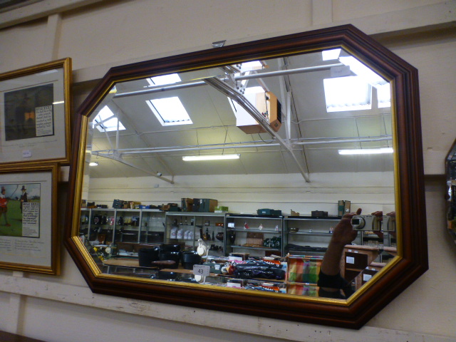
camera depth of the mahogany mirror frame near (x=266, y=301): 4.0 ft
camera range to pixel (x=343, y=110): 4.4 ft
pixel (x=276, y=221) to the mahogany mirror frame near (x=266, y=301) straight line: 1.4 ft
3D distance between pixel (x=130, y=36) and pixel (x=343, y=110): 2.8 ft
